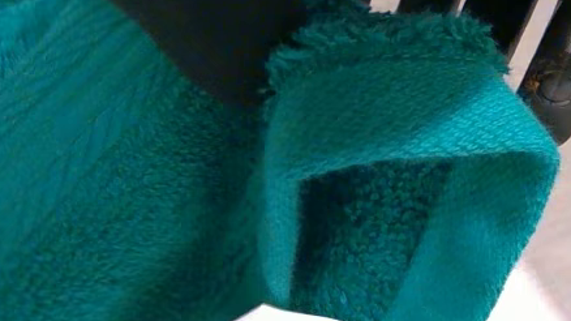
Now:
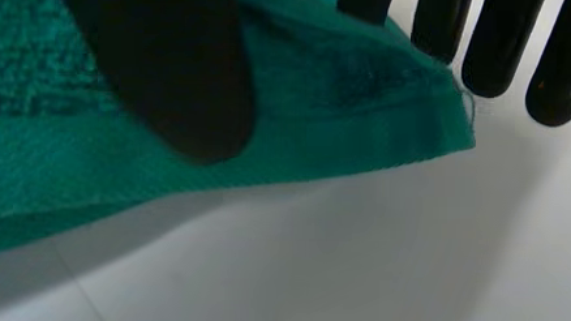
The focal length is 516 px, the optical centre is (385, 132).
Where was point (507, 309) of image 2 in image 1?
out of view
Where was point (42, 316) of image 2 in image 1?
out of view
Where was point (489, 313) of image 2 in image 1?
out of view
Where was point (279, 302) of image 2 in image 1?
out of view
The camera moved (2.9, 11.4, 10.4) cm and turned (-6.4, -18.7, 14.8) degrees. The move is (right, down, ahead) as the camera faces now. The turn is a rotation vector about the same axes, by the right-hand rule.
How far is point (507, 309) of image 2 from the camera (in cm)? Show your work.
Same point in image 1: out of view, so can't triangulate
Depth by eye ≈ 14.0 cm
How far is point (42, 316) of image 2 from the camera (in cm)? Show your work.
Same point in image 1: out of view, so can't triangulate
Depth by eye ≈ 9.9 cm
